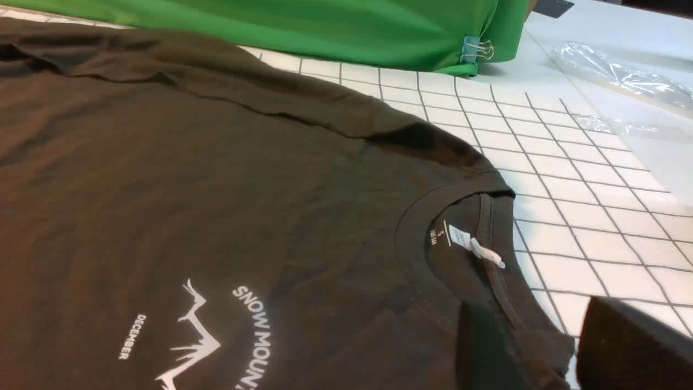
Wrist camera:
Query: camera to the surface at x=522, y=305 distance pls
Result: 12.6 in
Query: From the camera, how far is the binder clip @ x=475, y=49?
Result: 25.8 in
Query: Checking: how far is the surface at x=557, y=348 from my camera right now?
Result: 11.7 in
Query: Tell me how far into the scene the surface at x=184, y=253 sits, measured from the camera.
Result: 12.5 in
